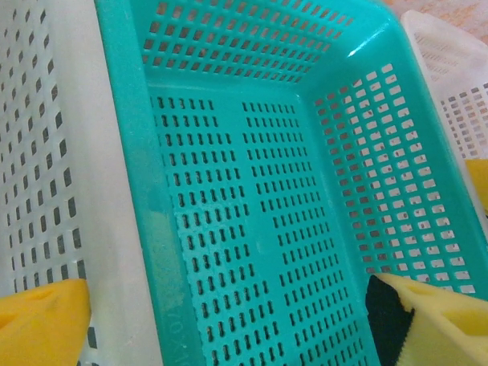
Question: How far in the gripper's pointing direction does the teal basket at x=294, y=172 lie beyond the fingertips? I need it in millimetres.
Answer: Approximately 199 mm.

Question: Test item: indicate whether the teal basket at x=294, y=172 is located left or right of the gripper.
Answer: Right.

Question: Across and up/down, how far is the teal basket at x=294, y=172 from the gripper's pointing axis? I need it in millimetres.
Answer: Right 58 mm / down 56 mm.

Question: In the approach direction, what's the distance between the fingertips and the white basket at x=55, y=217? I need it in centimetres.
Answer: Approximately 2.2 cm.

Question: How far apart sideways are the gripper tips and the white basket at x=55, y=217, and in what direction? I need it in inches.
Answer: Left 2.4 in.

